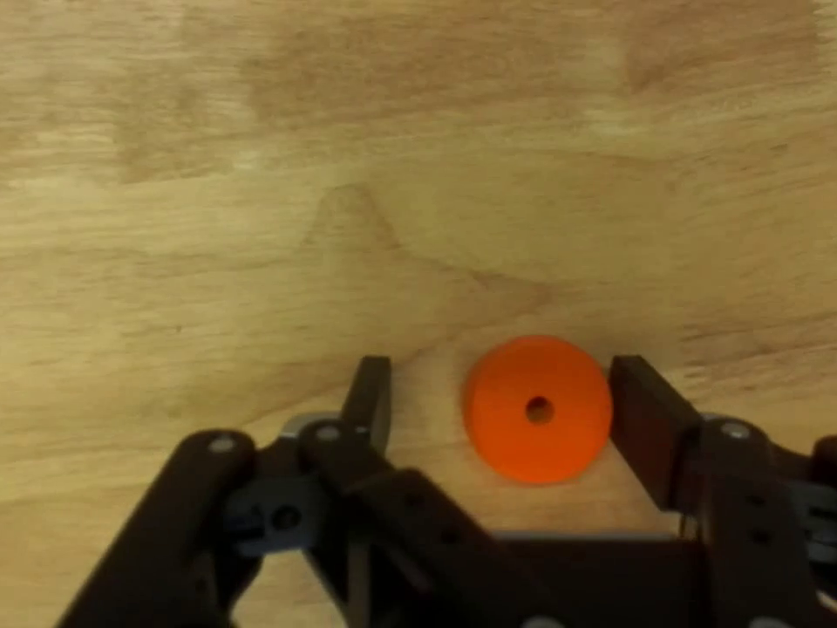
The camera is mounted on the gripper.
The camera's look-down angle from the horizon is 84 degrees.
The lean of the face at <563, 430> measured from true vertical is 84 degrees.
